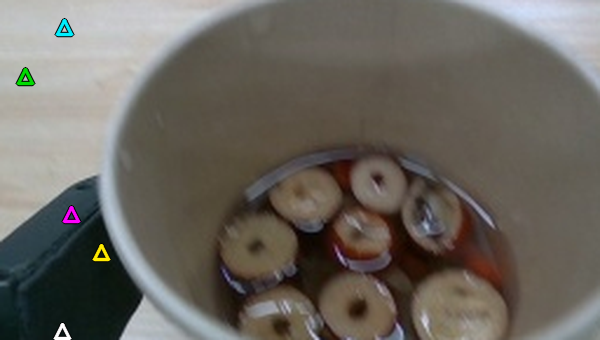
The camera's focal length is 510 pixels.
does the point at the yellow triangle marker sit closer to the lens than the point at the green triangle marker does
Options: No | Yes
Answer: Yes
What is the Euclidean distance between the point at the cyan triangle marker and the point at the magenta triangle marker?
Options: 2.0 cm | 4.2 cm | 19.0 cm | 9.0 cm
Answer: 19.0 cm
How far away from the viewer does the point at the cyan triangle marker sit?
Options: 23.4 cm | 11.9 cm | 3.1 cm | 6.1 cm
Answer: 23.4 cm
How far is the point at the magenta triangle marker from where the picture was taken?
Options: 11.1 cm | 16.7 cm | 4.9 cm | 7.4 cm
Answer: 7.4 cm
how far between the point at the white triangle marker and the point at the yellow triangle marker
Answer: 1.3 cm
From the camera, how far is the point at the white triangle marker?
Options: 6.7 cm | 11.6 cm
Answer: 6.7 cm
